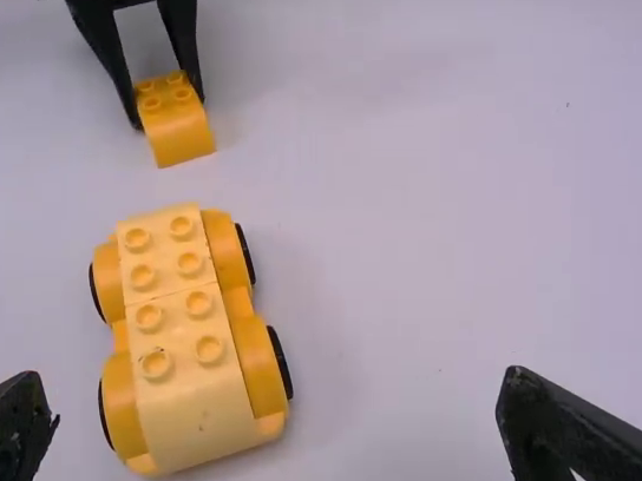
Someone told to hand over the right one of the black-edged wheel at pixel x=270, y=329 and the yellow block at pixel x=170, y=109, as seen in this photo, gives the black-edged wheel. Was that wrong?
no
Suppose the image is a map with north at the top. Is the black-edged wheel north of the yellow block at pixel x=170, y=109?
no
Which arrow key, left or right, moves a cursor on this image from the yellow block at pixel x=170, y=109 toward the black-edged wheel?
right
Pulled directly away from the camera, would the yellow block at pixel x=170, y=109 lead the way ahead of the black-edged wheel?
yes
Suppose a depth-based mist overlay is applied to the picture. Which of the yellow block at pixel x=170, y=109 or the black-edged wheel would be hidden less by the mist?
the black-edged wheel
